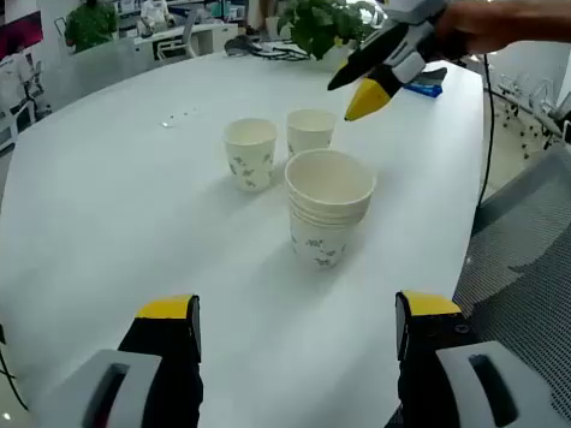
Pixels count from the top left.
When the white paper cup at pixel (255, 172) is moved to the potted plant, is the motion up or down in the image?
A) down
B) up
B)
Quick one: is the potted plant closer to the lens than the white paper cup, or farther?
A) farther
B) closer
A)
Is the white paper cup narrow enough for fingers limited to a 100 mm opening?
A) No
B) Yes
B)
